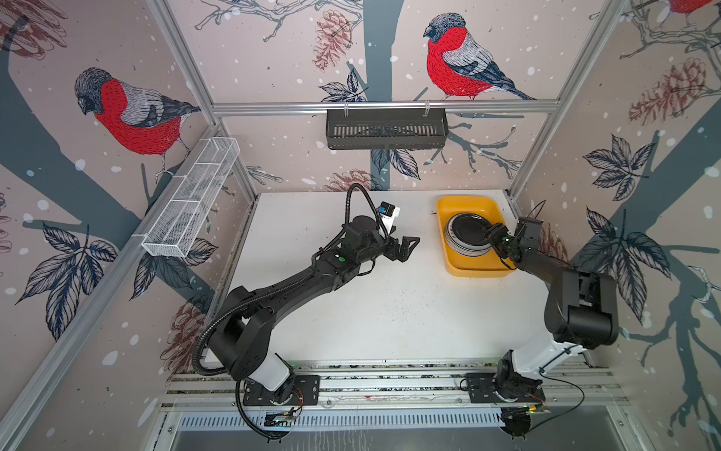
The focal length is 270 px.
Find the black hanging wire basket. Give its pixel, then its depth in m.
(406, 130), 1.069 m
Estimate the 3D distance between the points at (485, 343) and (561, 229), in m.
0.519
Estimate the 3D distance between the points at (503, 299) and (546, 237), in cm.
30.8
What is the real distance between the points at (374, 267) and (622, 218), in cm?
65.6
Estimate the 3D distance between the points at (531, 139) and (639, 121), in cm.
41.2
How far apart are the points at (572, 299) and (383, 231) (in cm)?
39.2
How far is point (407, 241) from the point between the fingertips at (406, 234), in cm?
10.2
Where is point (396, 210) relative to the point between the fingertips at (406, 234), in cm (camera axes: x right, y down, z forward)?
-3.9, -6.7, -8.5
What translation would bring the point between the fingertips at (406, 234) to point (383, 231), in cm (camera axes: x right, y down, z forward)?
-7.3, -1.4, -12.0
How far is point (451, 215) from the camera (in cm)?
106.1
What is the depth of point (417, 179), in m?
1.227
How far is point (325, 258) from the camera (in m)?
0.608
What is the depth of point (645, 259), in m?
0.652
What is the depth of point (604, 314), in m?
0.470
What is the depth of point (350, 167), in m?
1.173
